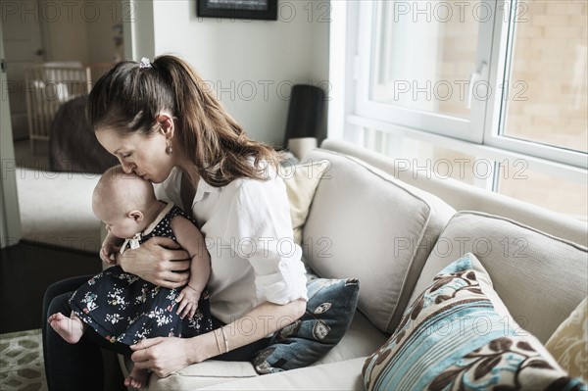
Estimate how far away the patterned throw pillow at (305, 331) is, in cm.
140.9
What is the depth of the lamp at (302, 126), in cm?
290.0
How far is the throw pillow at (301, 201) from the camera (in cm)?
198.5
